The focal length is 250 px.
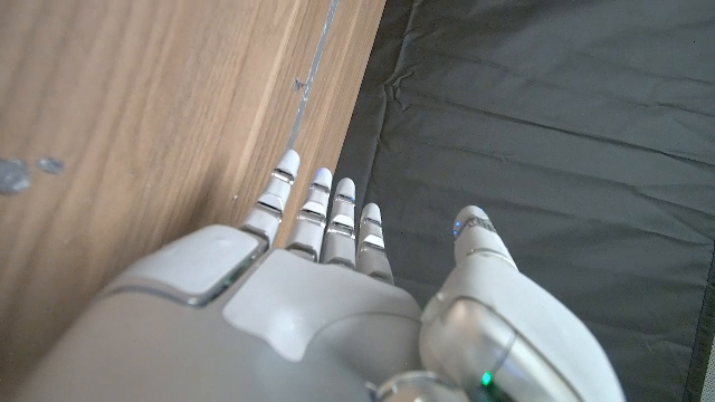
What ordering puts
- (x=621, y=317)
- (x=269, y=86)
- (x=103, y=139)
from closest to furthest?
(x=103, y=139), (x=269, y=86), (x=621, y=317)

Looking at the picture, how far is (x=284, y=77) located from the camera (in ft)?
0.831

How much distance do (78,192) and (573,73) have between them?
0.795m

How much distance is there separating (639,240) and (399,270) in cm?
51.3

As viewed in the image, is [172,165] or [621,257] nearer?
[172,165]

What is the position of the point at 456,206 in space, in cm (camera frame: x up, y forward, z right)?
(0.8, 55.5, 21.1)

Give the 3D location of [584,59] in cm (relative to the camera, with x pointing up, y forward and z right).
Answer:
(31.0, 55.4, 49.7)

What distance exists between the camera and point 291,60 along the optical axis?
0.256 metres

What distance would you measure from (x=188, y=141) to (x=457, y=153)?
52.2 centimetres

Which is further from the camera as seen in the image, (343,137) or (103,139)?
(343,137)

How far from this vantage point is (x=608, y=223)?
1.753 ft

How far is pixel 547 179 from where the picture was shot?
546 millimetres

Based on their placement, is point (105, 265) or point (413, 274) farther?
point (413, 274)

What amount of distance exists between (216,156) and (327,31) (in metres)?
0.230

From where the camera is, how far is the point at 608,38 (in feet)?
1.812

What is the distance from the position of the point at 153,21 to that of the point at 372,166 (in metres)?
0.465

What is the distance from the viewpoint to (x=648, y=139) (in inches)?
21.11

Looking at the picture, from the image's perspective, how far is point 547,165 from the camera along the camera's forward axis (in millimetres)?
547

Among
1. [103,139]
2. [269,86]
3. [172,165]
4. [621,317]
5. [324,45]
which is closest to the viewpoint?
[103,139]

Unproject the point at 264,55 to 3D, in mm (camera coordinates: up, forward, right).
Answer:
(122, 213, -84)

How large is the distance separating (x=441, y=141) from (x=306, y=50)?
0.374 m

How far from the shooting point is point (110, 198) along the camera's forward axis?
0.127 metres

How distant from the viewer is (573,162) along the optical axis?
544 millimetres
